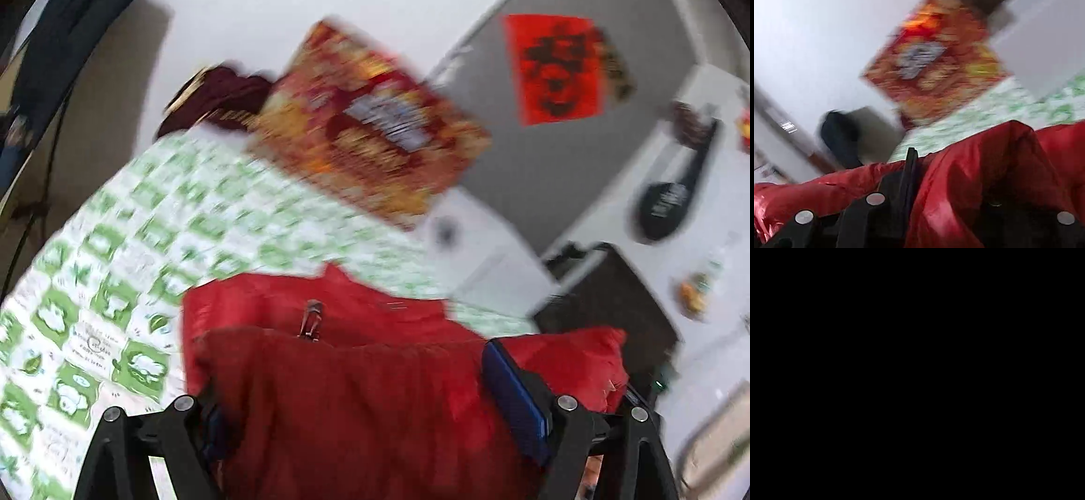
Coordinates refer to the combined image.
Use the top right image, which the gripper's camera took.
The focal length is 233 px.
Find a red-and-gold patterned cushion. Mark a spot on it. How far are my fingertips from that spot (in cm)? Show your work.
Where the fingertips would meet: at (936, 163), depth ~ 12.9 cm
Red-and-gold patterned cushion: at (936, 67), depth ~ 58.2 cm
Forward = object depth - fingertip depth = 58.2 - 12.9 = 45.3 cm
Right of the fingertips ~ 0.2 cm
Down from the fingertips ~ -11.6 cm
Distance = sqrt(forward**2 + right**2 + down**2) = sqrt(45.3**2 + 0.2**2 + (-11.6)**2) = 46.8 cm
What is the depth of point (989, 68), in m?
0.543
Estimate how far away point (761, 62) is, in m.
1.241
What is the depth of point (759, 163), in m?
2.023
